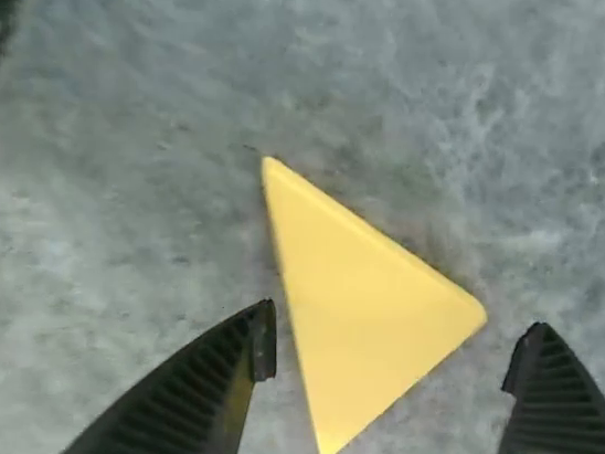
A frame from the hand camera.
Which is the closer of the two, point (109, 73) or point (30, 373)? -> Point (109, 73).
Point (345, 241) is how far from the camera? -> ~4.7in.
Does point (477, 39) sit beyond the 6.9in mark from the camera? (yes/no) -> No.
camera to point (148, 60) distance pls -> ~4.2in.
More than 2in between the camera and point (295, 213)? (yes/no) -> Yes.
What is the distance between the camera and point (466, 2)? -> ~4.1in.
